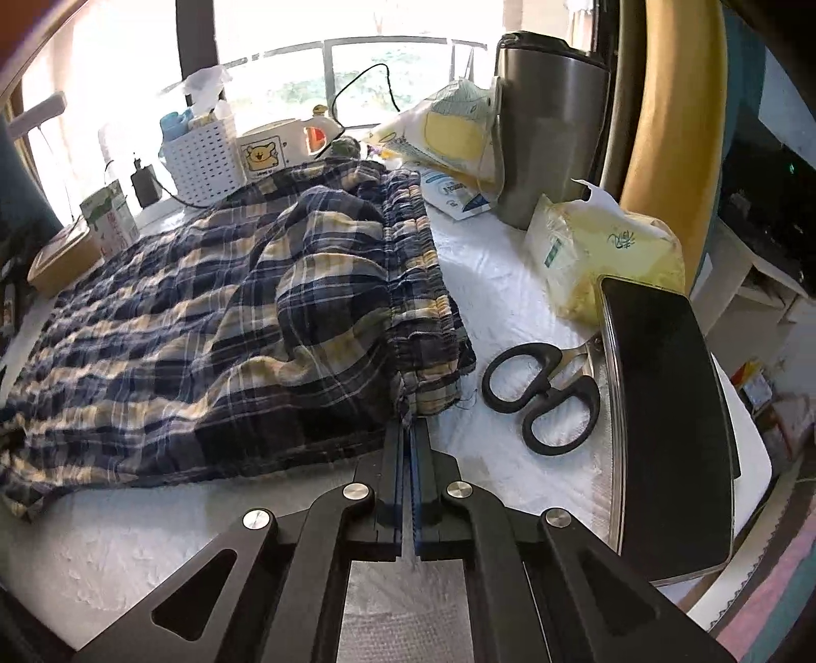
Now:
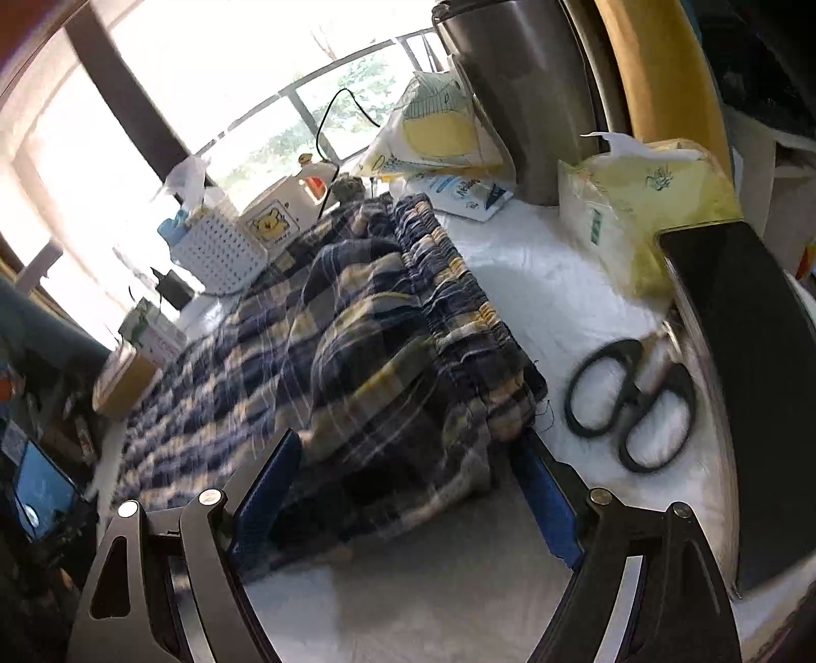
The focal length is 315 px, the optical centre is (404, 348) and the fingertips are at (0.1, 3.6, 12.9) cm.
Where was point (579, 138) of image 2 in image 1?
[568, 181]
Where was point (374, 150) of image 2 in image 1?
[388, 126]
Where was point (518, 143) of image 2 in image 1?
[516, 168]
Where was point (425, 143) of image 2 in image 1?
[437, 137]
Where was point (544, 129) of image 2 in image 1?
[542, 166]
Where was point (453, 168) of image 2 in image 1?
[449, 168]
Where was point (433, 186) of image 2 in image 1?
[424, 176]
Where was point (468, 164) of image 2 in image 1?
[464, 170]
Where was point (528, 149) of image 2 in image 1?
[522, 176]
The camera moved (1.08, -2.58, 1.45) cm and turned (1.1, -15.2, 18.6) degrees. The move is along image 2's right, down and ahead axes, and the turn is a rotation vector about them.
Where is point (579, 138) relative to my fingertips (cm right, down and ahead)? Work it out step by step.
In image 1: (568, 181)
Lens distortion: too large to triangulate
Depth by eye ≈ 14.7 cm
Right of the camera ≈ 11.4 cm
Down from the camera ≈ -13.7 cm
Offset = (right, down, depth) - fingertips = (11.4, -13.7, 14.7) - (0.1, 3.6, 12.9) = (11.3, -17.3, 1.8) cm
Between the fingers? no
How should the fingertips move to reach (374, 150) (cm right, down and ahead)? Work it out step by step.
In image 1: (388, 126)
Lens distortion: too large to triangulate
Depth by eye ≈ 22.1 cm
Right of the camera ≈ -2.5 cm
Down from the camera ≈ -16.4 cm
Offset = (right, down, depth) - fingertips = (-2.5, -16.4, 22.1) - (0.1, 3.6, 12.9) = (-2.6, -20.0, 9.2) cm
Between the fingers? no
